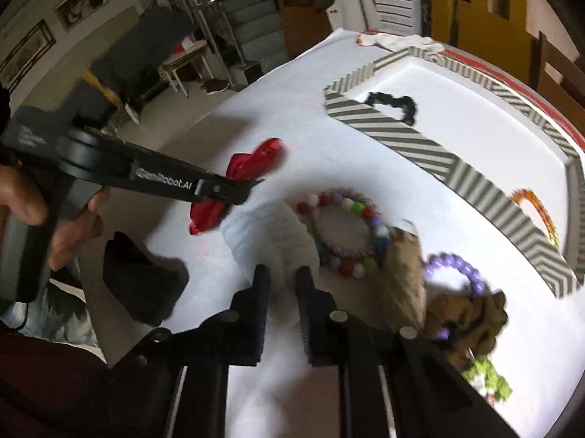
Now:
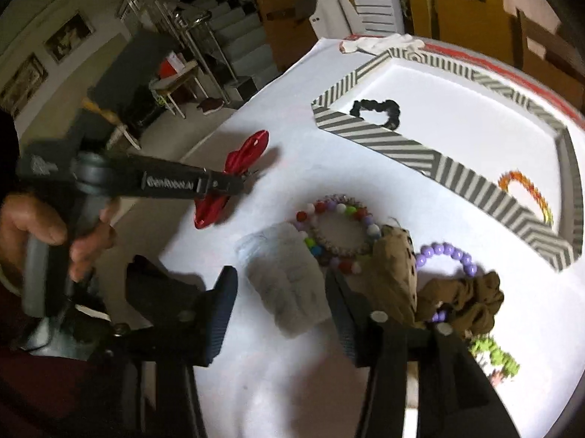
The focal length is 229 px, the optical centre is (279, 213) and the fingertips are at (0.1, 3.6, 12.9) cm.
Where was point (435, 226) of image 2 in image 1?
[445, 236]
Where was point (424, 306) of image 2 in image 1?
[431, 323]
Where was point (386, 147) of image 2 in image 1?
[401, 144]
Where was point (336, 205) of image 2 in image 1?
[342, 199]
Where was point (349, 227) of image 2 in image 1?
[355, 226]
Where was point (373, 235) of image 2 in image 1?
[381, 237]
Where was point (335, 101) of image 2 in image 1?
[349, 90]
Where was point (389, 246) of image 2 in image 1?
[401, 252]
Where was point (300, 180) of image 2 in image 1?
[305, 169]
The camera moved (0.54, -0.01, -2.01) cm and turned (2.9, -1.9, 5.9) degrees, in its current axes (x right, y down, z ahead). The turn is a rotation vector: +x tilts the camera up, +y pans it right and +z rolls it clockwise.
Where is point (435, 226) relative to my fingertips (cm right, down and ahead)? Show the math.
Same point in image 1: (445, 236)
Lens distortion: too large to triangulate
Depth ~ 15.7 cm
Right of the camera ~ 13.0 cm
Down from the camera ~ 1.1 cm
Offset = (right, down, depth) - fingertips = (13.0, 1.1, 15.7) - (0.1, 3.6, 12.9) = (12.9, -2.5, 2.8) cm
Between the fingers? no
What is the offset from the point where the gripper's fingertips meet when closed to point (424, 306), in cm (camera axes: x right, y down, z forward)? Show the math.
Same point in image 1: (431, 323)
Lens distortion: too large to triangulate
Depth ~ 11.3 cm
Right of the camera ~ 9.1 cm
Down from the camera ~ 5.8 cm
Offset = (right, down, depth) - fingertips = (9.1, 5.8, 11.3) - (0.1, 3.6, 12.9) = (9.0, 2.2, -1.6) cm
Between the fingers? no
